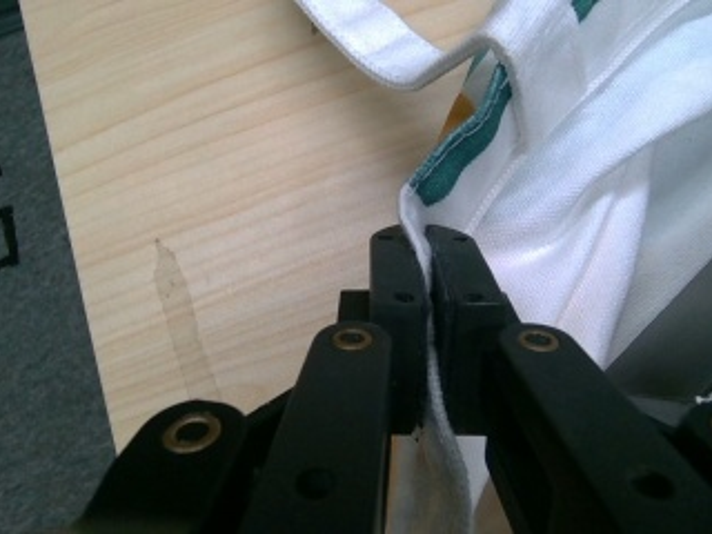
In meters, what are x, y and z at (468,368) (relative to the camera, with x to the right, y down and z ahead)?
(0.019, 0.017, 0.081)

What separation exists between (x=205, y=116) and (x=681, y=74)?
0.156 metres

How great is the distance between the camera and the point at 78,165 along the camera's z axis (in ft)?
0.606

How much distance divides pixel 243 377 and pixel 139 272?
5.3cm

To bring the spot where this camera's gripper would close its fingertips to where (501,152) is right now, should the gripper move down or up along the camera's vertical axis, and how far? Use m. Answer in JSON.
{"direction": "up", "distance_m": 0.029}

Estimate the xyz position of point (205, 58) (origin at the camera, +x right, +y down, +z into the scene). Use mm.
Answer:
(-57, -80, 189)

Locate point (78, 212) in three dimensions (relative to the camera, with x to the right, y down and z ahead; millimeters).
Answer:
(-99, -20, 180)

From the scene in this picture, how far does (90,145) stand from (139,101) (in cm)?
2.5

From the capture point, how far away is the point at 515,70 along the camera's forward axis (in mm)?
111

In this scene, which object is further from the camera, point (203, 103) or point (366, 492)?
point (203, 103)

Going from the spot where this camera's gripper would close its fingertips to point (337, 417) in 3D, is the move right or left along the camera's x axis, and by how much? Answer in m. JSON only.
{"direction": "left", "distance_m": 0.019}

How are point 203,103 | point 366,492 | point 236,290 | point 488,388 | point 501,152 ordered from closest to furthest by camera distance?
point 366,492 < point 488,388 < point 501,152 < point 236,290 < point 203,103

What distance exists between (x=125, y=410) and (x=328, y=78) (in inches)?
5.23

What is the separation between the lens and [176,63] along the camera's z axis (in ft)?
0.624

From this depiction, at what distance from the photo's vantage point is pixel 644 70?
0.134 metres

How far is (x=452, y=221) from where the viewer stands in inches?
4.70

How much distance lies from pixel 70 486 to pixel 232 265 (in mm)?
826

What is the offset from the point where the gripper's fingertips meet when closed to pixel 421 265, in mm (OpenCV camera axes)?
(-4, -2, -16)

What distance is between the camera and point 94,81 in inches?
7.62

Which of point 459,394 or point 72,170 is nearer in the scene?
point 459,394

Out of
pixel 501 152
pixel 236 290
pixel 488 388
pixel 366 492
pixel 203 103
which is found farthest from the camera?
pixel 203 103

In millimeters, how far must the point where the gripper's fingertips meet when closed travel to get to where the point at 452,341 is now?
31

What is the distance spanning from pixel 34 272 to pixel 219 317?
2.939ft

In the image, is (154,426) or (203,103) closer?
(154,426)

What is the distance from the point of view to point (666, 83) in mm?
128

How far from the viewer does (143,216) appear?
17.5 cm

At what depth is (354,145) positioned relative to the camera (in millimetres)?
170
